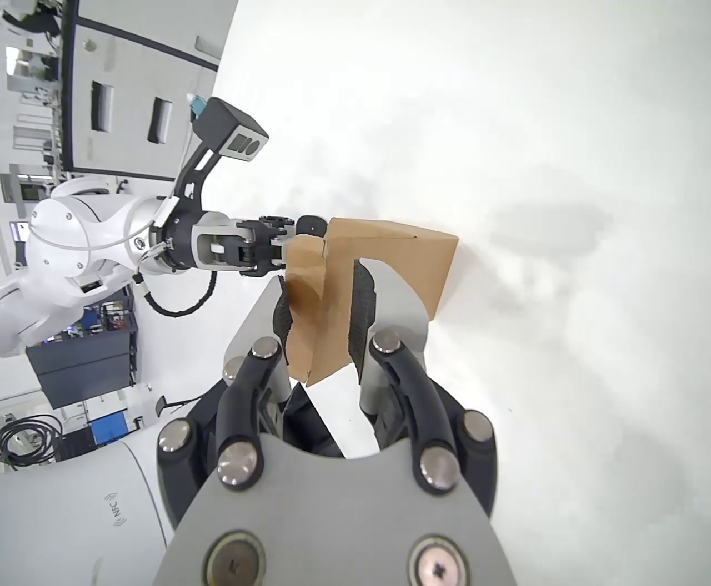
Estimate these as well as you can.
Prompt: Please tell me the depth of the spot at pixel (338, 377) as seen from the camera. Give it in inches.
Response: 14.0 in

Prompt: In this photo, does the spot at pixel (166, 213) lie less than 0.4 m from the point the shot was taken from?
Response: Yes

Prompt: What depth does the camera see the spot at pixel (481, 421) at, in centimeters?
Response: 7.0 cm

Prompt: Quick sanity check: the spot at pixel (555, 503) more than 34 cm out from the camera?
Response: No

